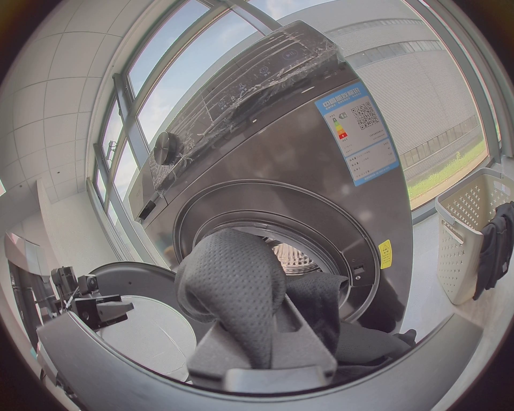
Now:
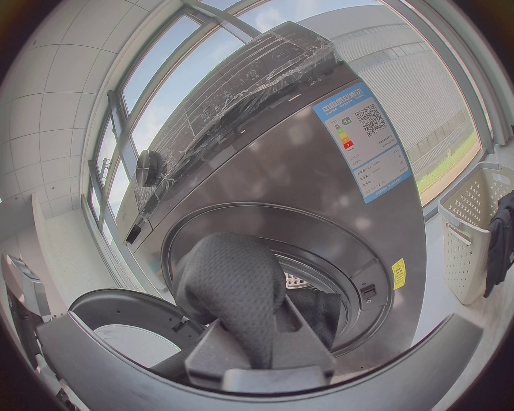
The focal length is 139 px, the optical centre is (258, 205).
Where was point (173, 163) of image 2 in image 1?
[191, 144]
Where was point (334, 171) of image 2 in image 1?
[330, 157]
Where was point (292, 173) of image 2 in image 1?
[294, 157]
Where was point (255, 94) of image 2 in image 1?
[266, 89]
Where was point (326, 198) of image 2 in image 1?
[322, 180]
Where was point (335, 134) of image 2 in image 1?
[332, 127]
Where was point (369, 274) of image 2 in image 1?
[358, 251]
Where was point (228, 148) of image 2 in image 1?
[239, 135]
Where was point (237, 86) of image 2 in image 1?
[251, 80]
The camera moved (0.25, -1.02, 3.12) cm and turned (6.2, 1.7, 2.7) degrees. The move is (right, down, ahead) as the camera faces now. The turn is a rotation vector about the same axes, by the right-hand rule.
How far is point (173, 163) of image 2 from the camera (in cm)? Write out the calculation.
In image 1: (191, 144)
Lens distortion: too large to triangulate
Estimated depth ≈ 16.6 cm
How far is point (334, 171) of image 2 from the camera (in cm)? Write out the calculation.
In image 1: (330, 157)
Lens distortion: too large to triangulate
Estimated depth ≈ 12.3 cm
